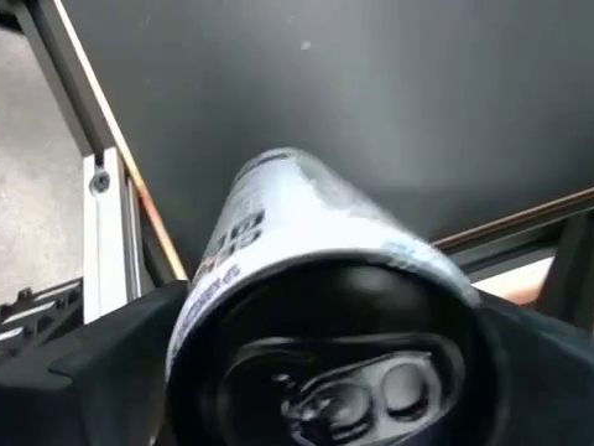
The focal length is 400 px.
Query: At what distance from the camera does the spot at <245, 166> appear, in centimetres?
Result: 20.4 centimetres
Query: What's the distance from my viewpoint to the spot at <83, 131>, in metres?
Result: 0.197 metres
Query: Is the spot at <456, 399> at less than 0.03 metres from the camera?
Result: no
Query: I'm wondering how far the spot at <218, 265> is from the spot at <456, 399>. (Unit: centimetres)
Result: 4.8 centimetres
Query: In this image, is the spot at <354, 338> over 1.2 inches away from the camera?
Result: yes
